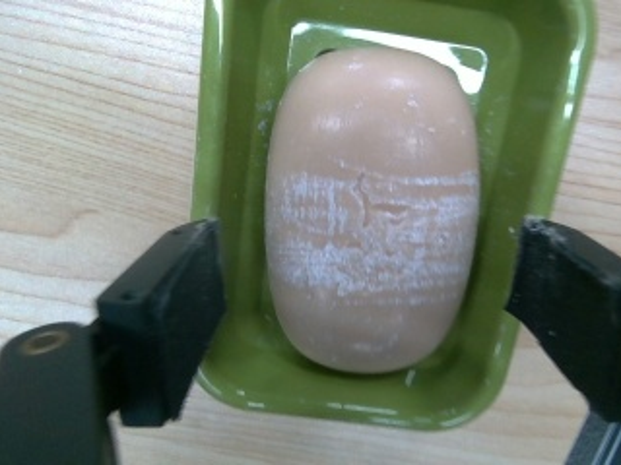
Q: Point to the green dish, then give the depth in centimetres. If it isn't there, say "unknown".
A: 226,117, 10 centimetres
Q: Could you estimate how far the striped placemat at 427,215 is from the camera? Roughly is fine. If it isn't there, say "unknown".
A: unknown
